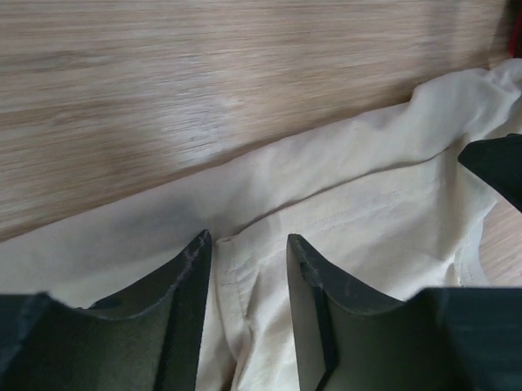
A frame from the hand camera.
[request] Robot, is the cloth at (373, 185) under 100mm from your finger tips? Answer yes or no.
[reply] Yes.
